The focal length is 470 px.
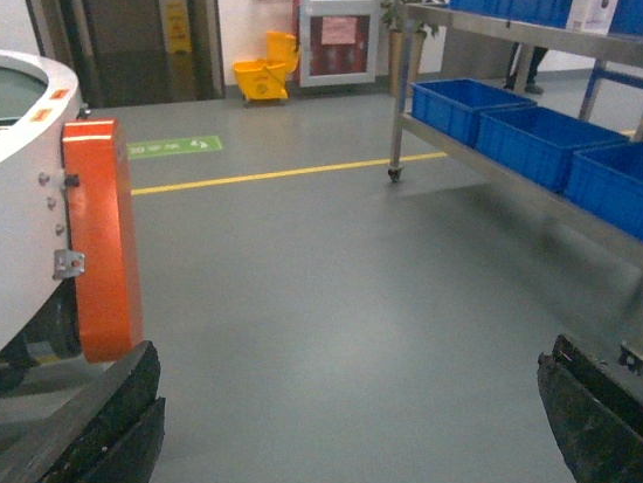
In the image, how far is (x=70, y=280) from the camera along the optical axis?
83.1 centimetres

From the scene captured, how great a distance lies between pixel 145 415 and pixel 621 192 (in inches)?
62.63

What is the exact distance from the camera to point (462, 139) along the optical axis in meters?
2.022

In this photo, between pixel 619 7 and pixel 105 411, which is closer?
pixel 105 411

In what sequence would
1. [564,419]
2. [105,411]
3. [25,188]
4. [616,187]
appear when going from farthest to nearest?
[616,187] > [25,188] > [564,419] > [105,411]

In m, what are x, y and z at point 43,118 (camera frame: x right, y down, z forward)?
(-0.478, -0.212, 0.807)

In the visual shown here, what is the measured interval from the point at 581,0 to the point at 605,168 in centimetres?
52.8

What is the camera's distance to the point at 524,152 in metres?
1.712

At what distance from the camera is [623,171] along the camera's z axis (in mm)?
1672

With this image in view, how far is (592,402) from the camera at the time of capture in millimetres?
86

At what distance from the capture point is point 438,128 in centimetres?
216.5

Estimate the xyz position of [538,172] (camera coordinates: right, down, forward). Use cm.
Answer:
(76.0, -24.3, 167.1)

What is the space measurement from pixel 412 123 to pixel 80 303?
1.848 meters

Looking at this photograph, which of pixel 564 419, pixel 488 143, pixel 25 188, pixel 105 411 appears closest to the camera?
pixel 105 411

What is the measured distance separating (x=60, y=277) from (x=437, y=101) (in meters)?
1.780

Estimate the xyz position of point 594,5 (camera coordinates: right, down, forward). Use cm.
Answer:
(82.2, -71.4, 143.3)

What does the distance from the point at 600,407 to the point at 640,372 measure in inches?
63.95

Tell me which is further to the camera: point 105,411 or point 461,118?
point 461,118

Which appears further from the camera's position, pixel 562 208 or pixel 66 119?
pixel 562 208

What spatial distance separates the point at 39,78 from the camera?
1211 mm

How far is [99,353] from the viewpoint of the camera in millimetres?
832

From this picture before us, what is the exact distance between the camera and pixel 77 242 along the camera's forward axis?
0.815 m

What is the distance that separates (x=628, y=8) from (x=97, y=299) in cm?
171.5
